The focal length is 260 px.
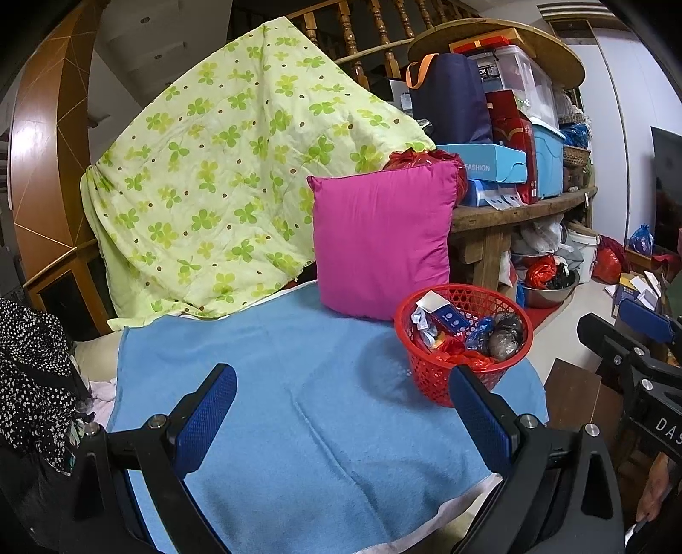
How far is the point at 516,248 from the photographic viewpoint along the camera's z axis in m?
1.14

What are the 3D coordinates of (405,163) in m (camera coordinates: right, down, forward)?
(0.164, -0.323, 0.586)

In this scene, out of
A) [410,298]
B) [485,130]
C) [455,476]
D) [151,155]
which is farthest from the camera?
[151,155]

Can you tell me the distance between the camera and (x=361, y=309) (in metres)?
0.65

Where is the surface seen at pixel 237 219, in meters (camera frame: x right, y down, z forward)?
(-0.445, -0.316, 1.041)

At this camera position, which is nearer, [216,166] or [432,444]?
[432,444]

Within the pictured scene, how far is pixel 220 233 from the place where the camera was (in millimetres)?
1018

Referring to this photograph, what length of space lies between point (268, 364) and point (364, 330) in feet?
0.81

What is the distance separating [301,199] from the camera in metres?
0.91

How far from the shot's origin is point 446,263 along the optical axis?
0.54 meters

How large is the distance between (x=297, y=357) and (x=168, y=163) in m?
1.00

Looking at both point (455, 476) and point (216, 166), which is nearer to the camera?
point (455, 476)

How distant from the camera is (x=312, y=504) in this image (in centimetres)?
27.6

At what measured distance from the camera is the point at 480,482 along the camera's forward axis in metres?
0.26

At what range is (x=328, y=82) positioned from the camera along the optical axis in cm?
79.6

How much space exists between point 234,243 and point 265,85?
71.7cm

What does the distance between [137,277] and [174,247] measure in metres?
0.23

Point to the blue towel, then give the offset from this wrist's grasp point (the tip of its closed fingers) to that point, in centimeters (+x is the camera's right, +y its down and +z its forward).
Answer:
[298,404], offset (-7.8, 17.3, 32.1)
